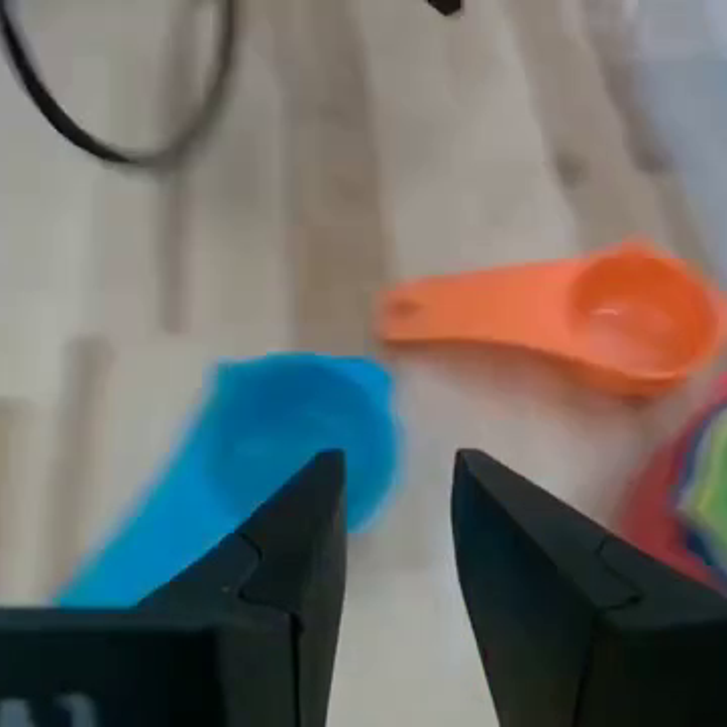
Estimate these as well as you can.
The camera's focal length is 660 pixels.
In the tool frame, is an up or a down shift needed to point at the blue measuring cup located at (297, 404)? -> down
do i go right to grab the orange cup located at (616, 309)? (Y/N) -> Y
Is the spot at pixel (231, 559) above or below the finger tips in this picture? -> below
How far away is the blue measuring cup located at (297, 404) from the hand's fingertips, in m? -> 0.105 m
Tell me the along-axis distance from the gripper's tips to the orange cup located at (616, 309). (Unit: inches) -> 7.0 in
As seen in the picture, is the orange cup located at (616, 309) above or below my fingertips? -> above
